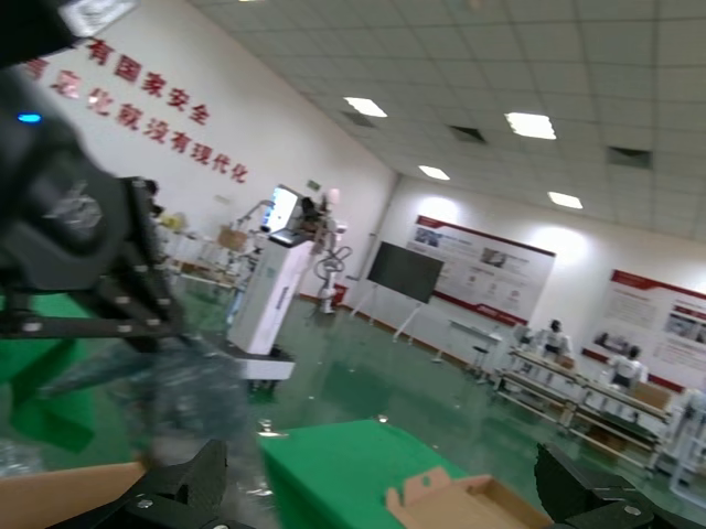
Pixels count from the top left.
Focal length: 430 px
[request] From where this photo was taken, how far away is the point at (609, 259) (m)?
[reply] The depth is 7.54 metres.
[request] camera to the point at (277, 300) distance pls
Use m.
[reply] Approximately 3.17 metres.
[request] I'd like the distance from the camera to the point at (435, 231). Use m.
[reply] Close to 8.97 metres.
